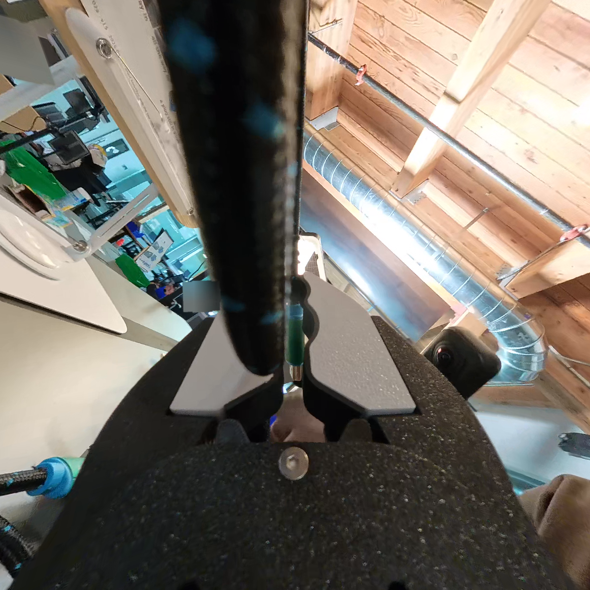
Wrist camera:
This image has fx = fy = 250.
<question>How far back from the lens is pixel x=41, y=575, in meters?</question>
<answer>0.040 m from the camera.</answer>
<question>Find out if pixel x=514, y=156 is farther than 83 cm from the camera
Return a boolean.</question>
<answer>True</answer>
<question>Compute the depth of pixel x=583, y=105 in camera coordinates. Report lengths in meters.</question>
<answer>Around 1.382 m.</answer>
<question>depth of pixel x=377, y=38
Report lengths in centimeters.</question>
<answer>It's about 197.5 cm away.</answer>
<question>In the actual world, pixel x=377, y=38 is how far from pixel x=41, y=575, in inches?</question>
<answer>Straight line: 115.5 in.</answer>
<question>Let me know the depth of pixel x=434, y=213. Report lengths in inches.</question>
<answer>Somewhere near 94.6 in.</answer>
